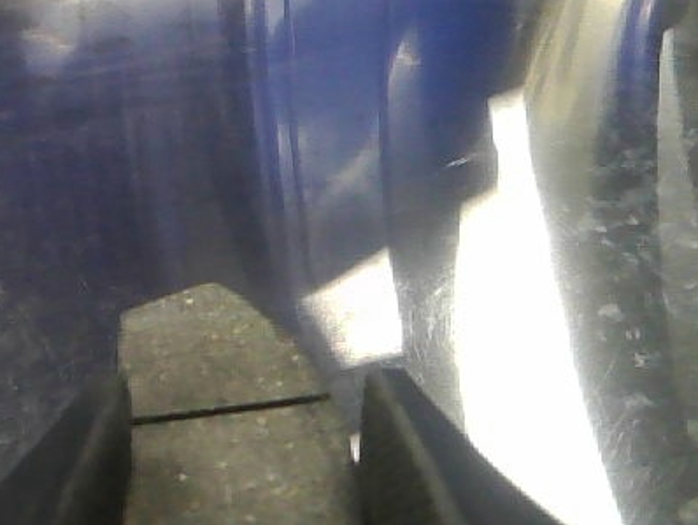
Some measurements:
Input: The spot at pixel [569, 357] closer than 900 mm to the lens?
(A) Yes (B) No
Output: (A) Yes
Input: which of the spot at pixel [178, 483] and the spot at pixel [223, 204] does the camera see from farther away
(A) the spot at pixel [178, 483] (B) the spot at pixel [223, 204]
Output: (B) the spot at pixel [223, 204]
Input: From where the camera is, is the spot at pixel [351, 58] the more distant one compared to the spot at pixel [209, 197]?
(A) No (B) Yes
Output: (B) Yes
